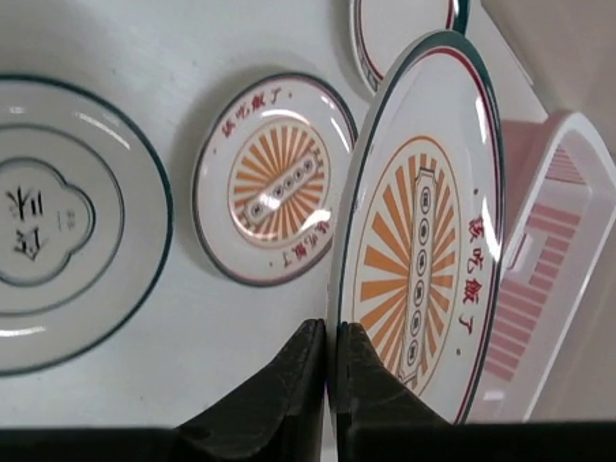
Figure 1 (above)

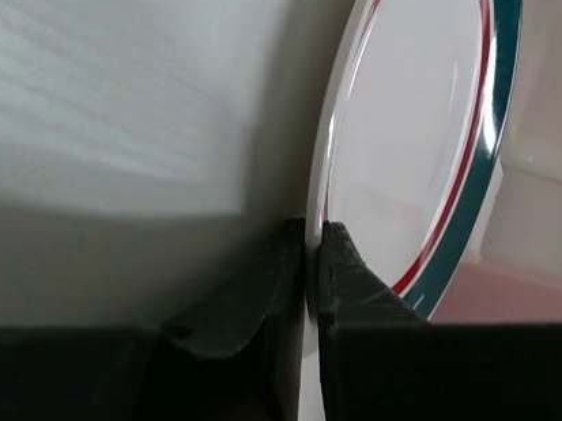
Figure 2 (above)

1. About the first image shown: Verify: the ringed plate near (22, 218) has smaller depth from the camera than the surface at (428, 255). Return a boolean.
false
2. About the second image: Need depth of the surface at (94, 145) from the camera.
7.9 cm
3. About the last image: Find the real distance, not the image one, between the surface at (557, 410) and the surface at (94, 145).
6.8 cm
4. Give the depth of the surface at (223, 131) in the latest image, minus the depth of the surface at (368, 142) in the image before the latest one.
-4.7 cm
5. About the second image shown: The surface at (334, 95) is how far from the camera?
11.7 cm
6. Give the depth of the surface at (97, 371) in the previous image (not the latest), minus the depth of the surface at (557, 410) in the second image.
36.3 cm
